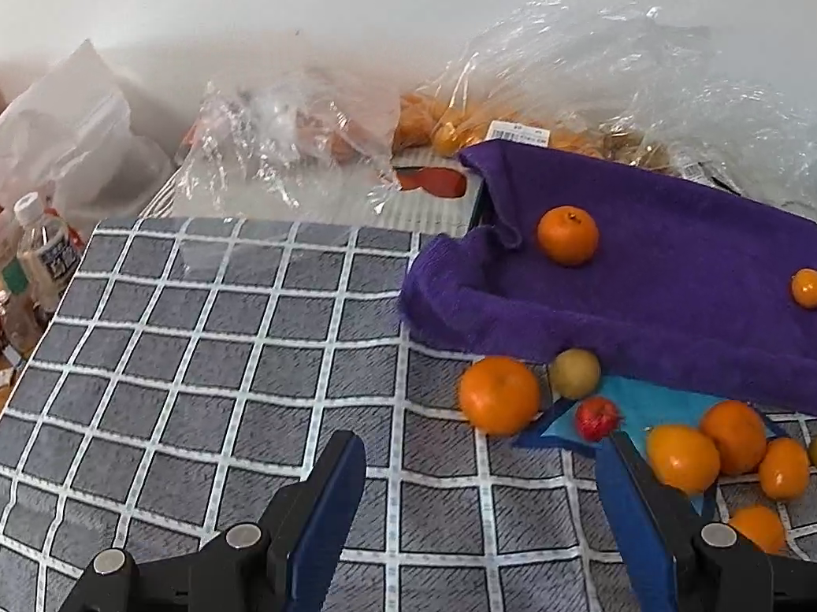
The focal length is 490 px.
(1) If I push the small red fruit at 596,415 from its left side, will it move away from the centre or toward the centre of the photo?
A) away from the centre
B) toward the centre
Solution: A
(2) With pixel x increasing to the right, is the image centre's x minus the small red fruit at 596,415's x-coordinate positive or negative?
A) positive
B) negative
Solution: B
